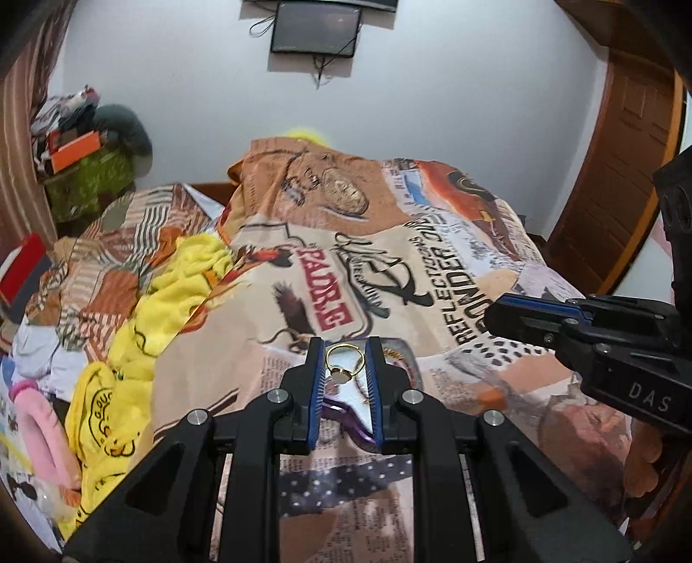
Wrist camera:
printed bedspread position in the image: (433, 269)
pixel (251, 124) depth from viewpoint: 116 cm.
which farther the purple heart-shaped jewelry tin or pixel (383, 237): Pixel (383, 237).
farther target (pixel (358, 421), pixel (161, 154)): Pixel (161, 154).
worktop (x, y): Not in view.
